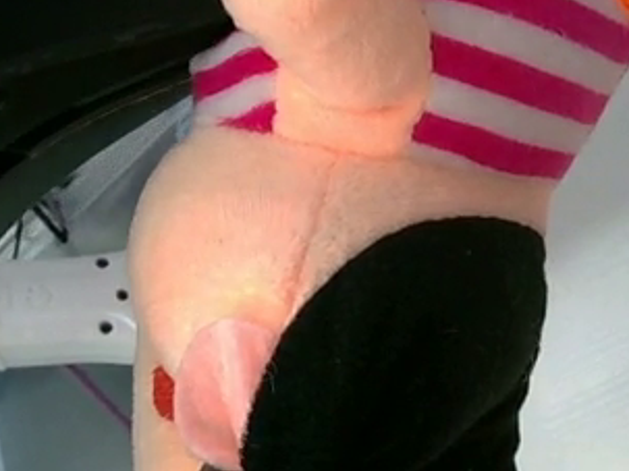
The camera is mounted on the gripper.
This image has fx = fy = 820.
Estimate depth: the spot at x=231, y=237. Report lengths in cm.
12.6cm

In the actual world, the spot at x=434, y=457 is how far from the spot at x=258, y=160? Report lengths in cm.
5.5cm

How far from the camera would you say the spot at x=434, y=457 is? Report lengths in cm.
12.7cm

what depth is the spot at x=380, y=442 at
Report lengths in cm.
11.6cm

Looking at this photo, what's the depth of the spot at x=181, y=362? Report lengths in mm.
124mm

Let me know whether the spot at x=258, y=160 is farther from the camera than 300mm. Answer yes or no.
no

